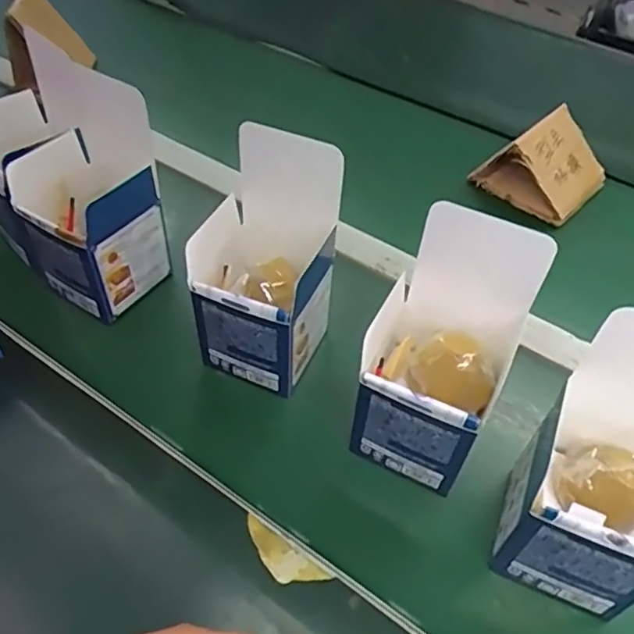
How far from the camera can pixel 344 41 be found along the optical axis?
3.607 ft

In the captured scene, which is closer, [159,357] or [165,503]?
[165,503]

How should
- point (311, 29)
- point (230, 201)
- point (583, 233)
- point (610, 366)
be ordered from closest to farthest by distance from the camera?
point (610, 366), point (230, 201), point (583, 233), point (311, 29)

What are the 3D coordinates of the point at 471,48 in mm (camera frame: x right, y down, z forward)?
(328, -569, 1264)

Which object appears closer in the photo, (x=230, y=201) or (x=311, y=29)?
(x=230, y=201)

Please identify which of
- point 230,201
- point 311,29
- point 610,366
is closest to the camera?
point 610,366

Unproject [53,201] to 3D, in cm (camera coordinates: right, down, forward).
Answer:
(-24.5, -10.7, 55.5)

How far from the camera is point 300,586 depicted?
1.272 ft

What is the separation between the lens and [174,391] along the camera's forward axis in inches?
22.24

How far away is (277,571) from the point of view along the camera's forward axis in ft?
1.288

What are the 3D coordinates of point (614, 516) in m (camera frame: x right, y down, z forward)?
(0.180, 0.121, 0.363)

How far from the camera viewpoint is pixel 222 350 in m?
0.472

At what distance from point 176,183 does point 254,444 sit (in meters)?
0.281

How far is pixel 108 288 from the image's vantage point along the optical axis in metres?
0.493

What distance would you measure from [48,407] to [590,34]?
6.397 feet

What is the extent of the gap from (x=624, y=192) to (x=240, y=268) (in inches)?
18.31

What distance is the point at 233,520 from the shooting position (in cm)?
41.4

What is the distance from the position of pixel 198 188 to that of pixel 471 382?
401mm

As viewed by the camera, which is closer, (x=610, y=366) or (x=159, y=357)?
(x=610, y=366)

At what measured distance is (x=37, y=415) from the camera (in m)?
0.433

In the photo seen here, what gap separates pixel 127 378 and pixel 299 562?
9.88 inches

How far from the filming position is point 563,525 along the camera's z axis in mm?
326

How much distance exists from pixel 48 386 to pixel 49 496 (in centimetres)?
8.5
